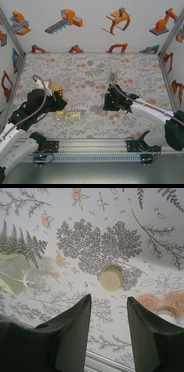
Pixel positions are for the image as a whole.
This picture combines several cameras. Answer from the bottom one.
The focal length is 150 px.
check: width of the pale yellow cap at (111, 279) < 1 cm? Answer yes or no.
No.
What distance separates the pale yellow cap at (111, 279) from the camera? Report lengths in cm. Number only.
19.8
